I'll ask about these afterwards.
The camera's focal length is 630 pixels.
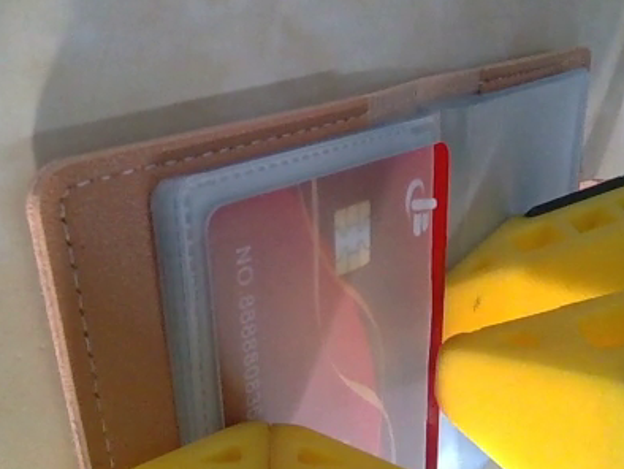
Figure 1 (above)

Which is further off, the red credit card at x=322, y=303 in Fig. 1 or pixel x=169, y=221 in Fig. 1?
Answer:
The red credit card at x=322, y=303 in Fig. 1
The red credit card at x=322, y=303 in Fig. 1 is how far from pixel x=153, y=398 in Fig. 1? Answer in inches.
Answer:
Approximately 1.2 inches
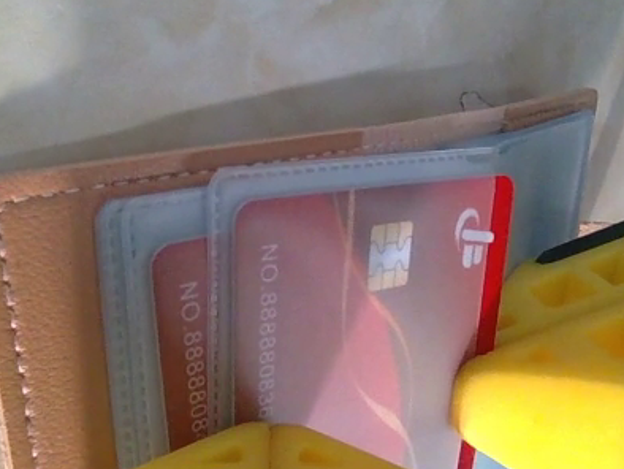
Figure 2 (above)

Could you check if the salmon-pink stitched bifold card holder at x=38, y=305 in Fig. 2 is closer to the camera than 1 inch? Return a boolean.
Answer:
False
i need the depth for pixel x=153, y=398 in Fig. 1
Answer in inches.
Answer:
Approximately 3.3 inches
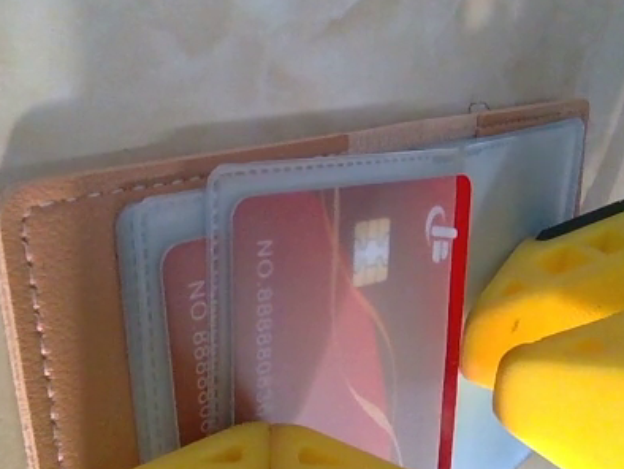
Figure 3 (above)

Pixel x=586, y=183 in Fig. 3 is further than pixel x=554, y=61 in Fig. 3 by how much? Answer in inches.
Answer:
Approximately 1.2 inches
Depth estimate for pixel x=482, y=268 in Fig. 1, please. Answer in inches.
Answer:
Approximately 5.3 inches
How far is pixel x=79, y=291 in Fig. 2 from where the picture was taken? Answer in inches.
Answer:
Approximately 2.9 inches
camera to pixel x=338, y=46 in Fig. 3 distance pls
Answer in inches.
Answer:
Approximately 4.2 inches
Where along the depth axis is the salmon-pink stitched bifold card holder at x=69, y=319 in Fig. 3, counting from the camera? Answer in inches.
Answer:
Approximately 3.0 inches
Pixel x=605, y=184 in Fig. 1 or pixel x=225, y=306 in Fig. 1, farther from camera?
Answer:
Pixel x=605, y=184 in Fig. 1
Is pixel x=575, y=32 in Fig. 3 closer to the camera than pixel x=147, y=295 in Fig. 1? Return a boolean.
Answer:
False
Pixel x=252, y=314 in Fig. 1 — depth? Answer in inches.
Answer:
Approximately 3.5 inches
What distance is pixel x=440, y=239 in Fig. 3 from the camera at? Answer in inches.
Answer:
Approximately 4.7 inches
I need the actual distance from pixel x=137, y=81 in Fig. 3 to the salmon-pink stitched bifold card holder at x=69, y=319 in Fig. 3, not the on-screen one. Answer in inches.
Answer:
Approximately 1.3 inches
